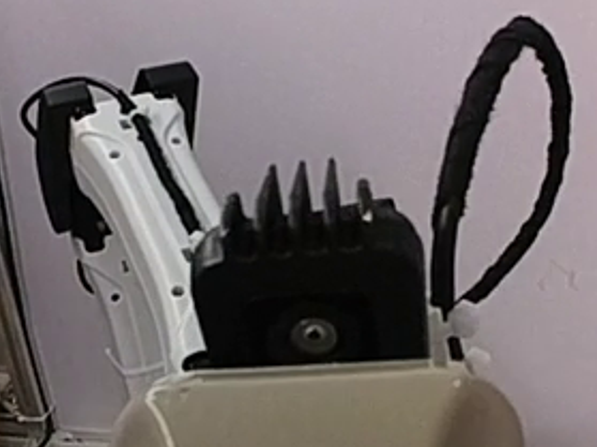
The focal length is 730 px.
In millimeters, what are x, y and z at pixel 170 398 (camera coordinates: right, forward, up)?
(-15, 82, -20)

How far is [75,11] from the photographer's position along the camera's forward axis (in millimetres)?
647

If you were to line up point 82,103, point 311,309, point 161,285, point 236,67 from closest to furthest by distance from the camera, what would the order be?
point 311,309, point 161,285, point 82,103, point 236,67

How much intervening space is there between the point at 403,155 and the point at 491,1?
0.523 ft

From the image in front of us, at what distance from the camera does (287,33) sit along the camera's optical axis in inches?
24.78

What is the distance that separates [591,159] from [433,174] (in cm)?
14.7

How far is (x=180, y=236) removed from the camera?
0.34 metres

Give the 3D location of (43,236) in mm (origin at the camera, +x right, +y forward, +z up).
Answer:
(-265, 729, -10)

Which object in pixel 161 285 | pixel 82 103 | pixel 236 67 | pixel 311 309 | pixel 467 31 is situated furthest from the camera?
pixel 236 67

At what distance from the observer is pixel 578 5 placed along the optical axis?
58.3cm

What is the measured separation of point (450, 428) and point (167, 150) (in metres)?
0.32

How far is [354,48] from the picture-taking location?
2.056 ft

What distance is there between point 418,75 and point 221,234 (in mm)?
548

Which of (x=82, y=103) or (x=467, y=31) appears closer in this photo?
(x=82, y=103)

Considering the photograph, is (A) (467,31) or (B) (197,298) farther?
(A) (467,31)

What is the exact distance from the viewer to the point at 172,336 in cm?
31.1

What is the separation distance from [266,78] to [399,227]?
558 mm

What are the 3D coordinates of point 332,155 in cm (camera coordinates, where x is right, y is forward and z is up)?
(3.1, 66.2, 6.2)

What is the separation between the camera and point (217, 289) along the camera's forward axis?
0.11m

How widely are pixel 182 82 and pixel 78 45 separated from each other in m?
0.30

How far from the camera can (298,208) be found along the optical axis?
10.7 centimetres

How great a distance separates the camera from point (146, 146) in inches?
14.74

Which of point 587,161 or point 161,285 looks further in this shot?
point 587,161
